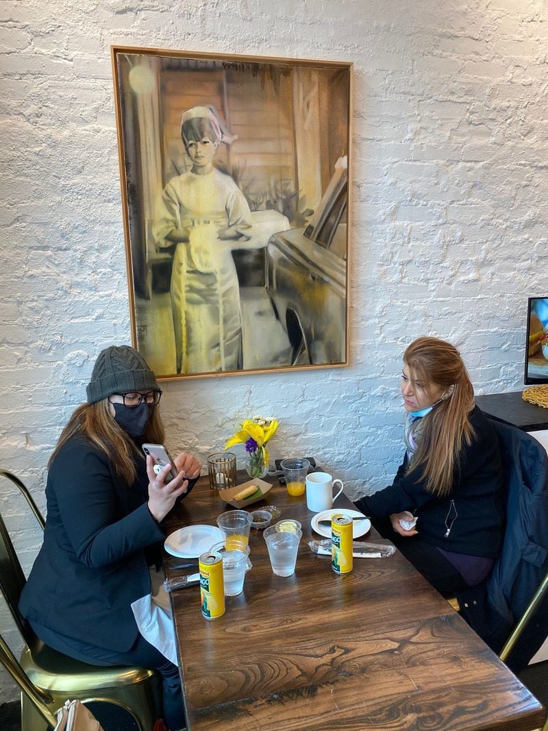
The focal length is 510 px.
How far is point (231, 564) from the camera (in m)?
1.215
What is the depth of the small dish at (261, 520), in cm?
153.0
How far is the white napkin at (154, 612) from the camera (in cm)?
137.7
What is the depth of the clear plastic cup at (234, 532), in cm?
138.8
